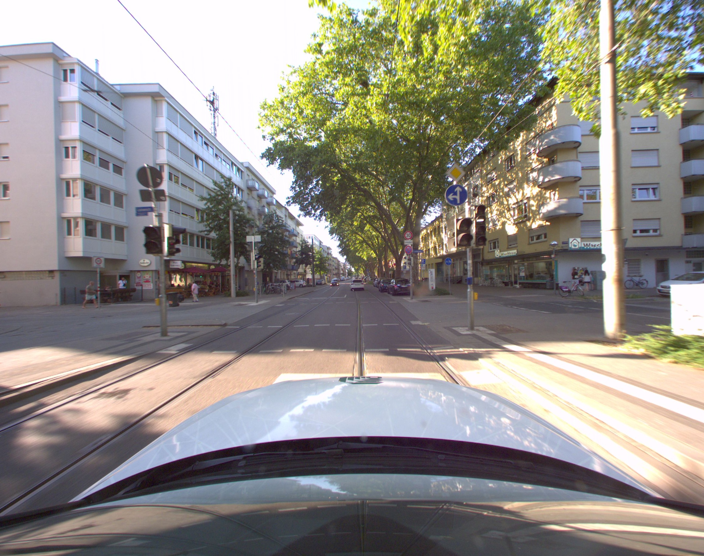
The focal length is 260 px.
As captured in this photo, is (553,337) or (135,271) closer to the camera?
(553,337)

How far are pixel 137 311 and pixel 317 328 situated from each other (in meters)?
12.5

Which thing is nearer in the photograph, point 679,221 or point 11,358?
point 11,358

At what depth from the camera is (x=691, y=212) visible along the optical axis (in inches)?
821

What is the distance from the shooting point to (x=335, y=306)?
583 inches

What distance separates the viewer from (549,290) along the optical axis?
799 inches

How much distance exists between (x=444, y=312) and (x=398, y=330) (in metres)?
4.43

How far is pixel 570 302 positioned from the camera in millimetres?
13618

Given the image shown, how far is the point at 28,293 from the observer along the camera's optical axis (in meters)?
18.3

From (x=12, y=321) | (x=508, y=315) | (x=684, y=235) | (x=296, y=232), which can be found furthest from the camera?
(x=296, y=232)

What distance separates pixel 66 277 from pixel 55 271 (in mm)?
696

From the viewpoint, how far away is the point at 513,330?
23.0 ft

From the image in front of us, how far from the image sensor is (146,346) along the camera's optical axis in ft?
20.9

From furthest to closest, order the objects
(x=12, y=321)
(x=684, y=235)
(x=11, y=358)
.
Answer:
(x=684, y=235), (x=12, y=321), (x=11, y=358)

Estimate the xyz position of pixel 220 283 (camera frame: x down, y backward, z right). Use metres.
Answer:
(0.77, -29.43, -15.27)

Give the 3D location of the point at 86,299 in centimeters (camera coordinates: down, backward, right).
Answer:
(143, -1644, -1685)

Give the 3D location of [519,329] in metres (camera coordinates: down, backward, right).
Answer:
(1.40, -7.03, 4.35)

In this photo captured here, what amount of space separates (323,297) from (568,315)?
16.9 meters

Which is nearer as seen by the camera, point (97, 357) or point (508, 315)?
point (97, 357)

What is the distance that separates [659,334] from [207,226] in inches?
1095

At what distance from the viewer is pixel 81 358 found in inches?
208

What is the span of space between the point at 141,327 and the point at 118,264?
58.7ft

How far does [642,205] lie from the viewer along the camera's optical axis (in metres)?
20.8
